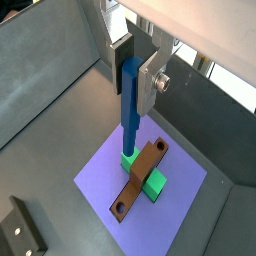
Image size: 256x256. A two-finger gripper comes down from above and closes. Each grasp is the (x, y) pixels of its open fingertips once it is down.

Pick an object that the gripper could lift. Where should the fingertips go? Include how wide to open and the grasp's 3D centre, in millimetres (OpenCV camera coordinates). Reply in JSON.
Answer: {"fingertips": [[131, 161], [164, 193]], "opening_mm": 82, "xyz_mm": [47, 76, 323]}

